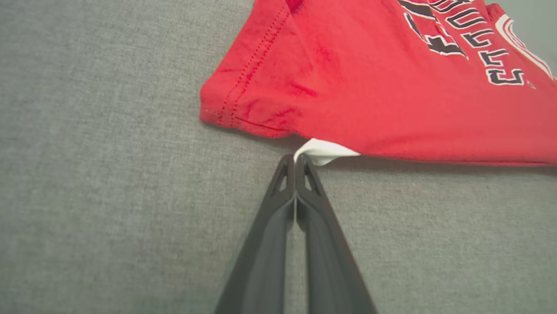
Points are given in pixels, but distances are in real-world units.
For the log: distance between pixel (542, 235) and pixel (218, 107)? I get 238 mm.
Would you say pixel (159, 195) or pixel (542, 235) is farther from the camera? My answer is pixel (542, 235).
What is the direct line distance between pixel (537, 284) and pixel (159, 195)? That's roughly 234 mm.
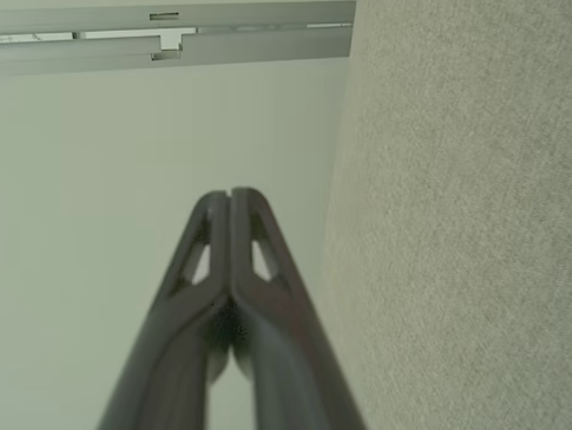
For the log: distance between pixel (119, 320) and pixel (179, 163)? I get 289 mm.
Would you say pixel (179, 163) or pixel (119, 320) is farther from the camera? My answer is pixel (119, 320).
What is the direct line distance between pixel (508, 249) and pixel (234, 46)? That's roughly 470 mm.
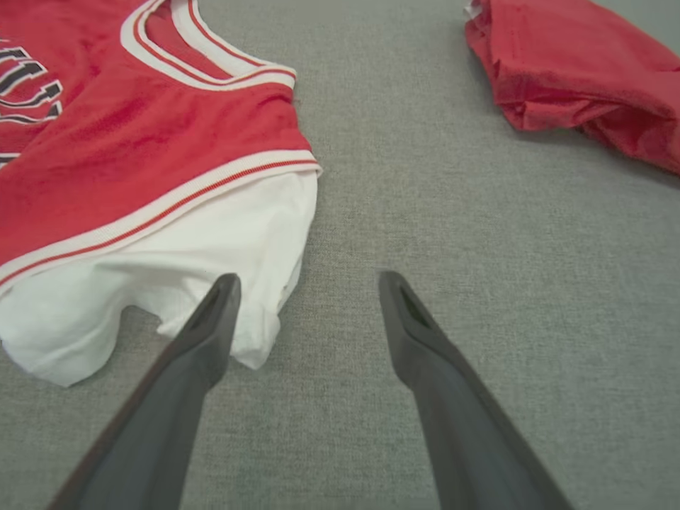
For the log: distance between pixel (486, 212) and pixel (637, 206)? I get 99 mm.
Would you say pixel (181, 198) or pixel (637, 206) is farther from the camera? My answer is pixel (637, 206).
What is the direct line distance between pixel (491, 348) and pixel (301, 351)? That's roughly 86 mm.
